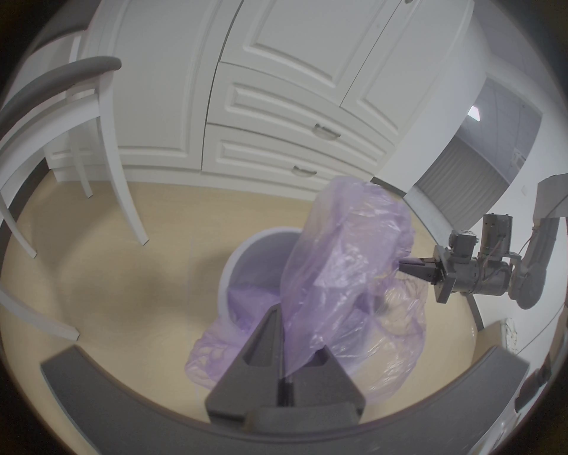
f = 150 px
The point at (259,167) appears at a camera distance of 22 in.
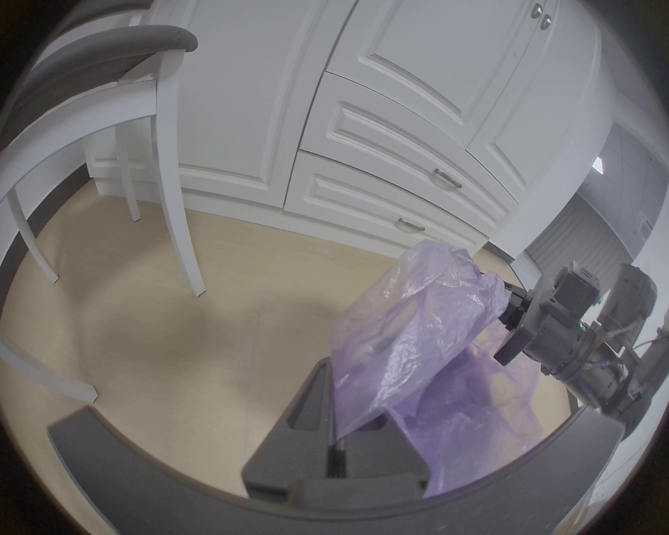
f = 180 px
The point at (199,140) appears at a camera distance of 13 in.
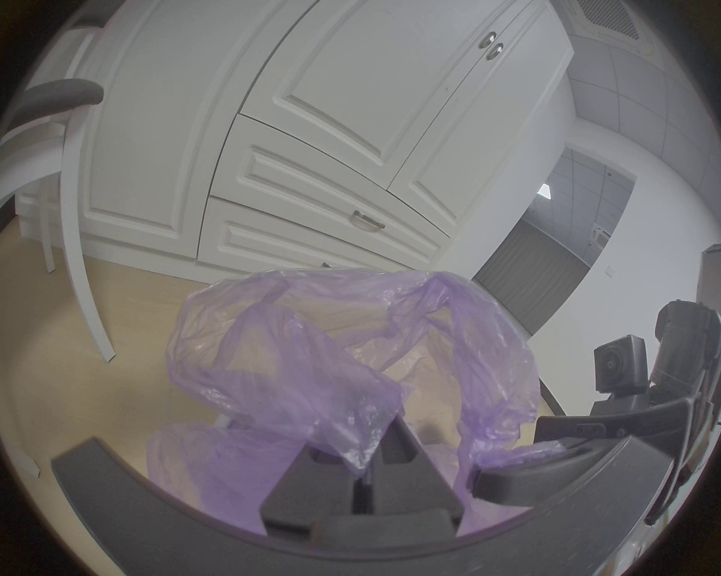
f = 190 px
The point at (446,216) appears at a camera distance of 25 in.
